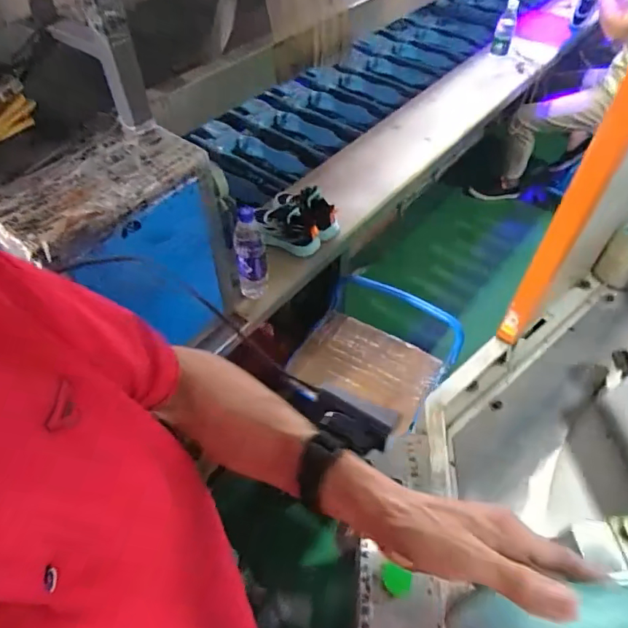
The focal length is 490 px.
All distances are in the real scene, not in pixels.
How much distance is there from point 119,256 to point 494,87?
5.142ft

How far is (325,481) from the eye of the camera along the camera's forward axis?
361mm

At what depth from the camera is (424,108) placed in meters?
1.518

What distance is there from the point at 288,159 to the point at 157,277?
866 mm

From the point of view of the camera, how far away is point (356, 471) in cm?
35.0

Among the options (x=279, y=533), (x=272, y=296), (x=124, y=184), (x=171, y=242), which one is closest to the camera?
(x=124, y=184)

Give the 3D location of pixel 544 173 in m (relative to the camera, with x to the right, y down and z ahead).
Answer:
(1.102, -0.670, 2.331)

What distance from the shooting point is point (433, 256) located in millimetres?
2185

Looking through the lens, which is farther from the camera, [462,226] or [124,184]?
[462,226]

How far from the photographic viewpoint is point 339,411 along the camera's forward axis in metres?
0.391

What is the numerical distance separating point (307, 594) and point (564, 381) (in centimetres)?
96.4

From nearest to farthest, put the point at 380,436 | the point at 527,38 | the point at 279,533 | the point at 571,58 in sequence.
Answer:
the point at 380,436
the point at 279,533
the point at 527,38
the point at 571,58

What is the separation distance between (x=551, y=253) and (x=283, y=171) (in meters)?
1.036

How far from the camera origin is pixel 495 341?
881mm

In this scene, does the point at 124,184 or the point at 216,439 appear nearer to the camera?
the point at 216,439

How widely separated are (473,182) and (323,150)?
109.3 cm

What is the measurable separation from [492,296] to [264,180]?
106.6cm

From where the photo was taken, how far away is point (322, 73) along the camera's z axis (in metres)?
1.787

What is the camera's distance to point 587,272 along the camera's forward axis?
1078 millimetres

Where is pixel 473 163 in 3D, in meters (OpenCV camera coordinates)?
(0.783, -0.737, 2.389)

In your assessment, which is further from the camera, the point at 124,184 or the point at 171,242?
the point at 171,242

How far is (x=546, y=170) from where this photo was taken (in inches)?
92.23

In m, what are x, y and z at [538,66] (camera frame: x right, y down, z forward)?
(0.829, -0.912, 1.799)
